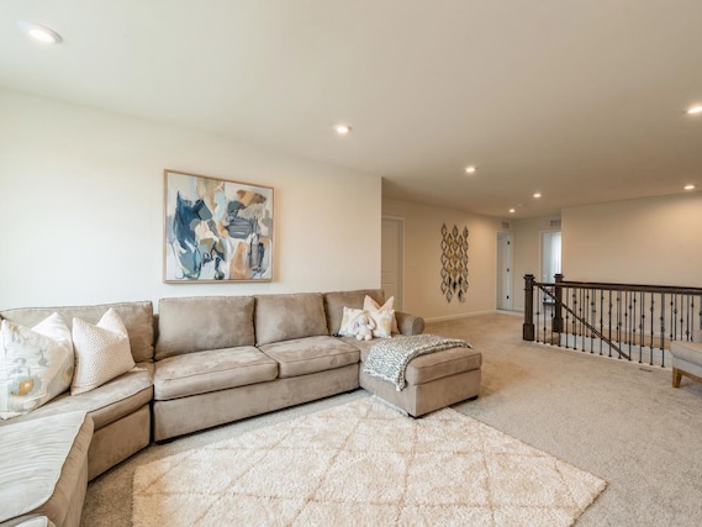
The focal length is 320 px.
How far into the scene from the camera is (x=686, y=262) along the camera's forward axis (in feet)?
16.4

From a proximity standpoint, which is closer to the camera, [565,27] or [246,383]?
[565,27]

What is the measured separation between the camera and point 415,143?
3.24m

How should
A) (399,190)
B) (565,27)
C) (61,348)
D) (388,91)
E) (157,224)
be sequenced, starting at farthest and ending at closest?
(399,190) → (157,224) → (388,91) → (61,348) → (565,27)

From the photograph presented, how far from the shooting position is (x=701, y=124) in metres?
2.60

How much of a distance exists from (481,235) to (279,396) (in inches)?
248

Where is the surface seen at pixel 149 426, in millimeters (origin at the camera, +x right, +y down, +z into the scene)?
(-1258, 1022, 2082)

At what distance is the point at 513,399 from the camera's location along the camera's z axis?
2.72 meters

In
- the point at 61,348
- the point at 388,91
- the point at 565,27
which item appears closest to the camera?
the point at 565,27

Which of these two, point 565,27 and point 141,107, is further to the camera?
point 141,107

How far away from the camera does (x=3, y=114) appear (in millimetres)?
2401

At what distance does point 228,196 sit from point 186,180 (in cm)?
38

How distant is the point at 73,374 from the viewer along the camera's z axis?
6.42 ft

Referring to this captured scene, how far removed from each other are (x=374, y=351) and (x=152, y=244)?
2.14 meters

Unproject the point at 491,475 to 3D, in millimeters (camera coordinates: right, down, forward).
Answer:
(765, 1149, 1723)

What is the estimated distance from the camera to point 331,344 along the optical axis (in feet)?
9.57

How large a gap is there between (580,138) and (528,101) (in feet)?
3.54

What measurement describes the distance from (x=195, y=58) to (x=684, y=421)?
4150 mm

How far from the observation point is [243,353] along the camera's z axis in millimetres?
2631

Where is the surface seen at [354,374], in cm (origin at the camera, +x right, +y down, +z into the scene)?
(4, 99, 288)

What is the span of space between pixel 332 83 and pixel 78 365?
2.37 metres

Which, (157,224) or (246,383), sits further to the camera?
(157,224)

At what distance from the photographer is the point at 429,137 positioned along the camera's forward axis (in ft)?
10.1
